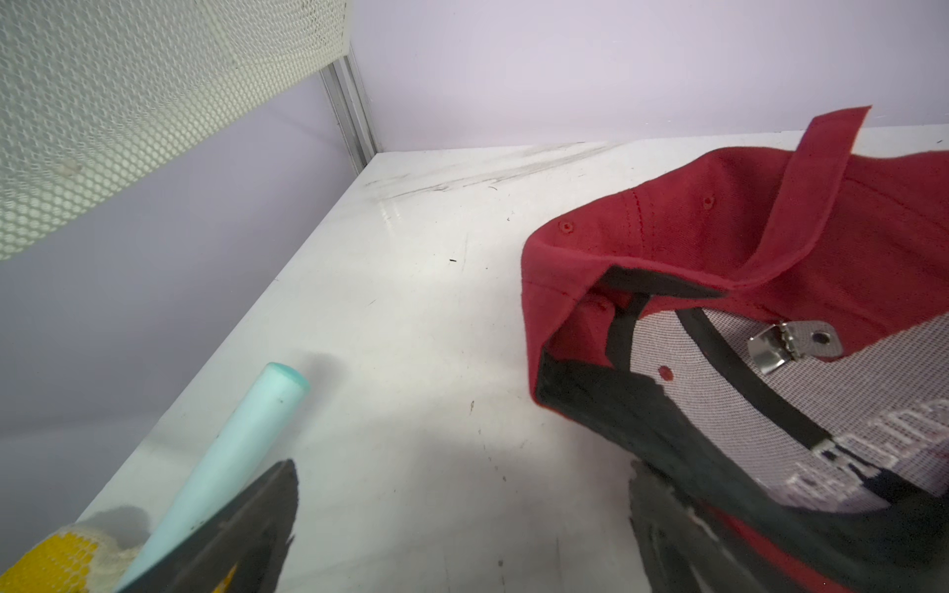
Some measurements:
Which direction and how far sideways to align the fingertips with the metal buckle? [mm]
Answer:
Close to 155 mm to the right.
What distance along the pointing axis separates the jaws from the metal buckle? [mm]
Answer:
I'd say 69 mm.
